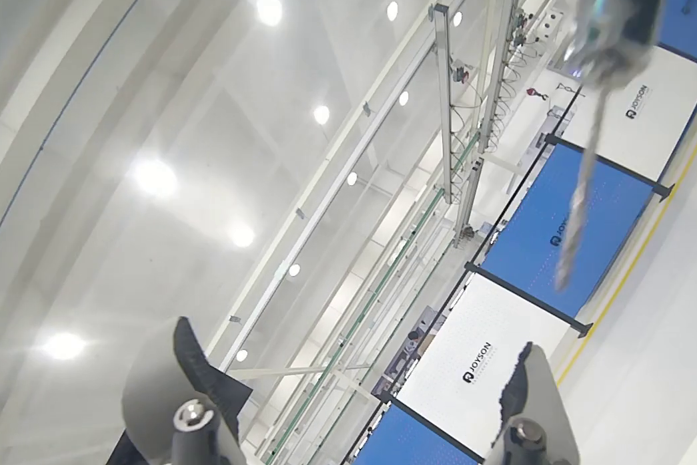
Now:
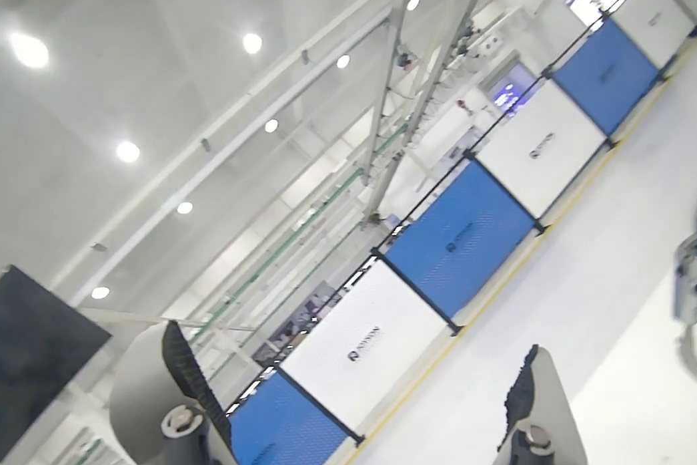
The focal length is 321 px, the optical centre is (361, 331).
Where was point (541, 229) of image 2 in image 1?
[664, 191]
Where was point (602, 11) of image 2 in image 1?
out of view
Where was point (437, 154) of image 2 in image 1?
[520, 148]
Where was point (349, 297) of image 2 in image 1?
[453, 317]
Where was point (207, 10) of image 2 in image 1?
[279, 102]
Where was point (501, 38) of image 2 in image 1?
[559, 12]
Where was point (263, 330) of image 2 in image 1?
[378, 365]
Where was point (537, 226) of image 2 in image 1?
[659, 189]
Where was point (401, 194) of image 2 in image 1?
[491, 200]
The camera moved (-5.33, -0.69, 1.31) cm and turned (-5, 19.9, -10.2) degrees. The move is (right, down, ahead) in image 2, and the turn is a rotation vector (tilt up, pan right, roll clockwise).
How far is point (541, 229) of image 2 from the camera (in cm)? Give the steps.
In image 1: (664, 191)
Lens distortion: too large to triangulate
Depth ≈ 317.8 cm
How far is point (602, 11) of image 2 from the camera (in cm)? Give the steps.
In image 1: out of view, so can't triangulate
Depth ≈ 330.9 cm
